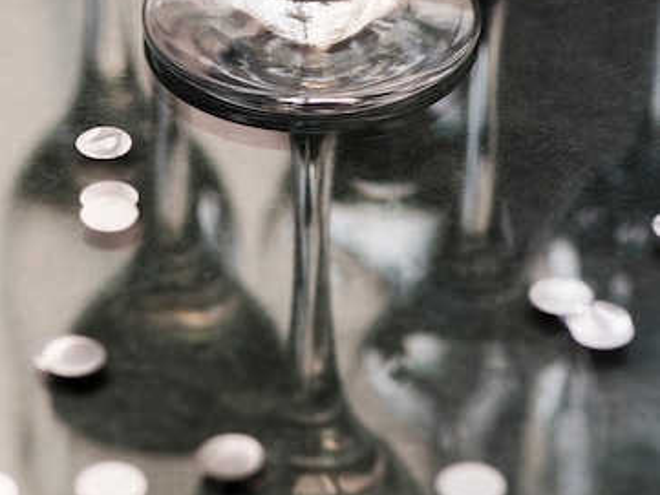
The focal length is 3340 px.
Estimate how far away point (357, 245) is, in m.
0.655
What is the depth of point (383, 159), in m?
0.685
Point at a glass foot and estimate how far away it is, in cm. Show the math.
Location: (309, 31)
Opposite edges: (149, 35), (474, 31)
Size in the image = sqrt((474 - 149)^2 + (35 - 31)^2) = 325 px
Real size ≈ 7.0 cm
Depth = focal length * real size / size in the image = 3340 * 7.0 / 325 = 71.9 cm
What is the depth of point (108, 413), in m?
0.607
